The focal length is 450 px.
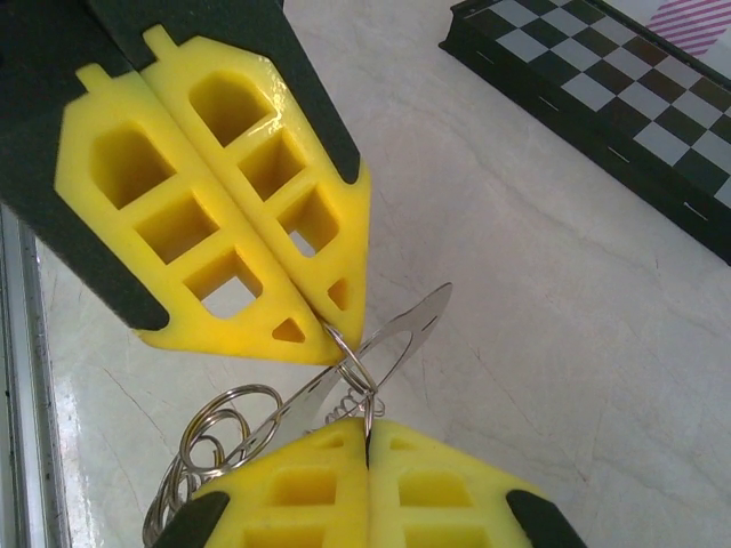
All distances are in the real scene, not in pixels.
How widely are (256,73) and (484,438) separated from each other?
263mm

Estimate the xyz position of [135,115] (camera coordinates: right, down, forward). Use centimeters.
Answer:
(-3.5, -2.5, 6.9)

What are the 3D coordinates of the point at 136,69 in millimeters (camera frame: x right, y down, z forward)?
(-35, -32, 69)

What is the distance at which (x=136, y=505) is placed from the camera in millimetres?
234

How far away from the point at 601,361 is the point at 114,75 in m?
0.341

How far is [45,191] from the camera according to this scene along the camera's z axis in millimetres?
65

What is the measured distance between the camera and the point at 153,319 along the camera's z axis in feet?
0.242

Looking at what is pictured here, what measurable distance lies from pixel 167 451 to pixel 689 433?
336mm

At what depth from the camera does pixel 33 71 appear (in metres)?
0.066

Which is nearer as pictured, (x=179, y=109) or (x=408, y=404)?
(x=179, y=109)

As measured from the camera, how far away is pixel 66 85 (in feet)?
0.219

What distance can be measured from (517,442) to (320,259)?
24.8 cm

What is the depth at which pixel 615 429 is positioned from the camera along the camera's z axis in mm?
295

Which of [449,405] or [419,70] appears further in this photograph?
[419,70]

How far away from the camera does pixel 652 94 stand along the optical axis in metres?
0.427

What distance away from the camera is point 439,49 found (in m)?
0.479

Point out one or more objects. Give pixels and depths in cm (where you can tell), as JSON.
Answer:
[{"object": "keyring", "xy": [217, 440]}, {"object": "flat silvery key blade", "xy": [400, 330], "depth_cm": 30.1}, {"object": "checkerboard", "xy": [616, 91], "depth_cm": 41.9}]

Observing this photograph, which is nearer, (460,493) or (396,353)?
(460,493)
